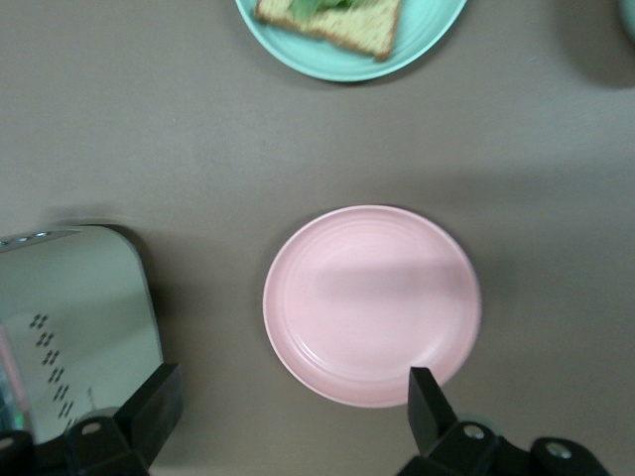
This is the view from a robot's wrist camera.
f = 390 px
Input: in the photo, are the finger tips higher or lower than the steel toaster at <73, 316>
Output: lower
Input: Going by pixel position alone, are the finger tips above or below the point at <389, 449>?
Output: above
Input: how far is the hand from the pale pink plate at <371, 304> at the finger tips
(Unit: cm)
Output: 22.2 cm
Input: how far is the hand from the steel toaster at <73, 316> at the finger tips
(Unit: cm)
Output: 20.7 cm
